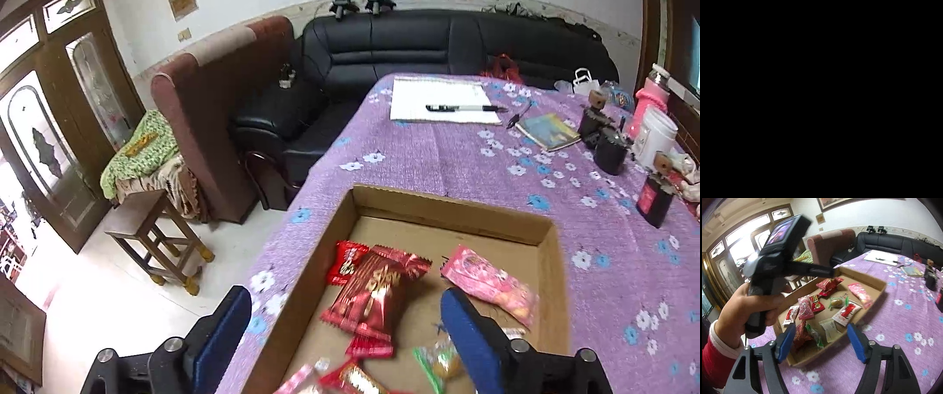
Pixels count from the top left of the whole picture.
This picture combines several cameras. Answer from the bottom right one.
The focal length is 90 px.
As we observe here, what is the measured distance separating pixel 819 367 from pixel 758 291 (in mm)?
164

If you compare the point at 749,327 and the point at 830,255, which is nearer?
the point at 749,327

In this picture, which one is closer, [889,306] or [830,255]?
[889,306]

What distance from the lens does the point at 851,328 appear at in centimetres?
10.5

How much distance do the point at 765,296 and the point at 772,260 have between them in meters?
0.051

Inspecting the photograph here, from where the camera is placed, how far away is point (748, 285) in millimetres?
104

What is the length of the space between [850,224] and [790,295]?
1952 millimetres

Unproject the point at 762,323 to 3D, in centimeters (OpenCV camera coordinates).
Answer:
(-9.6, 3.8, 12.3)

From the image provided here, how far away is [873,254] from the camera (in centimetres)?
45.9

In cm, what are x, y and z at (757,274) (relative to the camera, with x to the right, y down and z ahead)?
(-6.9, -2.7, 7.9)

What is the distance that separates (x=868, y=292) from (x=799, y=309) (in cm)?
21.3

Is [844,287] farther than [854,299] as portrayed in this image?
Yes

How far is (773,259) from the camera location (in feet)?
0.281

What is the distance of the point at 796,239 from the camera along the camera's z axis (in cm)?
10.1

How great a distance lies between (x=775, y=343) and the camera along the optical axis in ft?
0.243

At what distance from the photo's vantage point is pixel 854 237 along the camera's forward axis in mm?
1427

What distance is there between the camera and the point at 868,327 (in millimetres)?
176

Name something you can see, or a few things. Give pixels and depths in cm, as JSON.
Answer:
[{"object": "pink packet", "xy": [860, 292], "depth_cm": 23.3}, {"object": "white packet", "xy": [830, 330], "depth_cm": 17.8}, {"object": "big red packet", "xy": [827, 284], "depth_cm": 27.6}, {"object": "shallow cardboard box", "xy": [872, 280], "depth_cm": 24.9}, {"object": "green-edged candy", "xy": [836, 301], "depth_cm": 23.3}, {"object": "dark red packet", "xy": [801, 335], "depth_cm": 17.3}]
